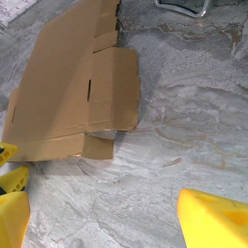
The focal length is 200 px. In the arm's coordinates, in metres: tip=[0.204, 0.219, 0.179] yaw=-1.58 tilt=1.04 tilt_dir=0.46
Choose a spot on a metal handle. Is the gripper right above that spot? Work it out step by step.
Metal handle: pixel (182, 8)
Spot straight below the gripper: (199, 208)
Offset right in the picture ≈ 0.039 m (measured parallel to the ground, though from here the point appears left of the landing spot)
Offset up in the picture ≈ 0.264 m
Picture right, in the arm's axes = (cos(yaw), sin(yaw)) = (cos(-1.58), sin(-1.58)) = (-0.009, -1.000)
Picture up, in the arm's axes = (-sin(yaw), cos(yaw)) = (1.000, -0.009)
Move = offset right * picture right + offset up * picture up = 0.039 * (-0.009, -1.000) + 0.264 * (1.000, -0.009) = (0.264, -0.041) m
Target = tip + move = (0.204, 0.219) + (0.264, -0.041) = (0.468, 0.178) m
Length of the move = sqrt(0.264^2 + (-0.041)^2) = 0.267 m
Lined up (within 0.02 m)? 0.267 >= 0.02, so no
